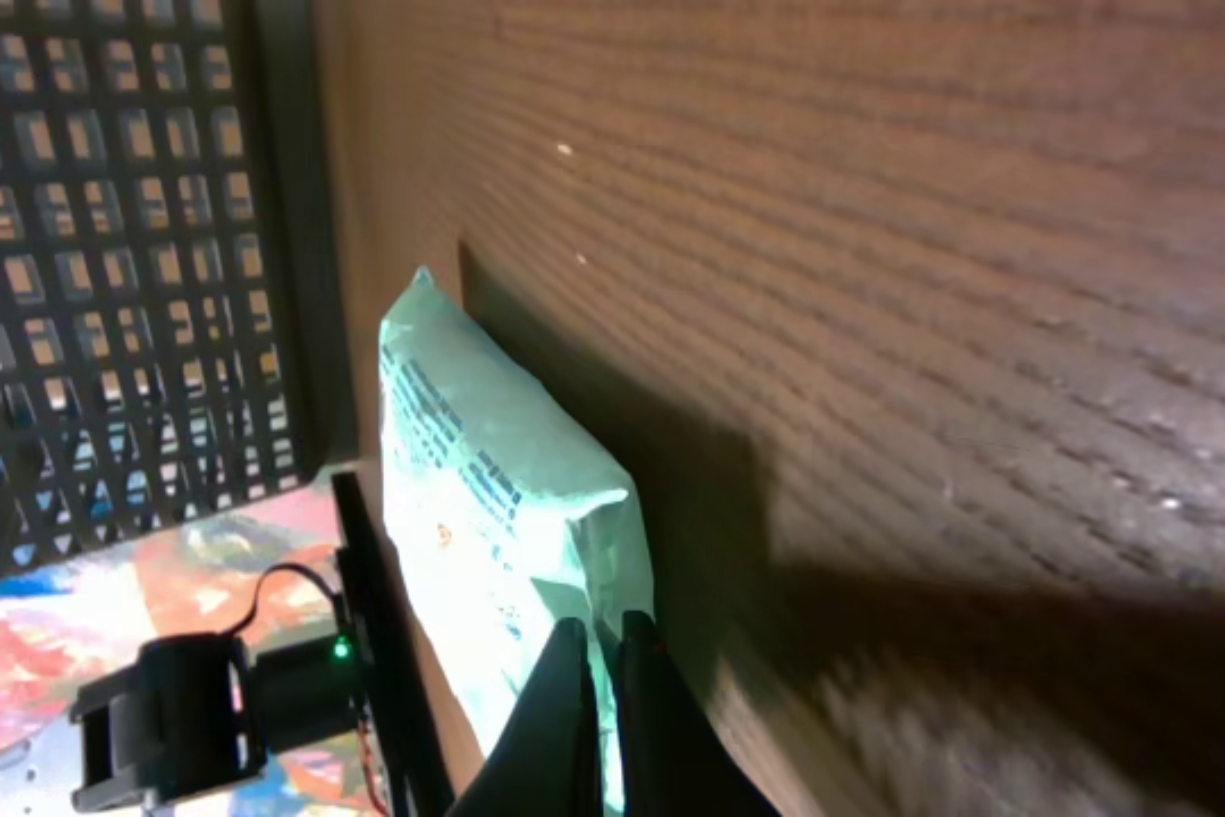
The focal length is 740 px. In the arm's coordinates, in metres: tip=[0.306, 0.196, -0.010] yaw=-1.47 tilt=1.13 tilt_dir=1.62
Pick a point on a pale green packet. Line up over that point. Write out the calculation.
Pale green packet: pixel (511, 502)
Spot straight below the gripper: (700, 638)
Offset right in the picture: about -0.025 m
Offset up in the picture: about 0.013 m
Picture right, in the arm's axes = (cos(yaw), sin(yaw)) = (cos(-1.47), sin(-1.47)) = (0.101, -0.995)
Picture up, in the arm's axes = (-sin(yaw), cos(yaw)) = (0.995, 0.101)
Move = offset right * picture right + offset up * picture up = -0.025 * (0.101, -0.995) + 0.013 * (0.995, 0.101) = (0.010, 0.026) m
Target = tip + move = (0.306, 0.196) + (0.010, 0.026) = (0.316, 0.222) m
Length of the move = sqrt(0.010^2 + 0.026^2) = 0.028 m
Already lined up (within 0.02 m)? 0.028 >= 0.02, so no
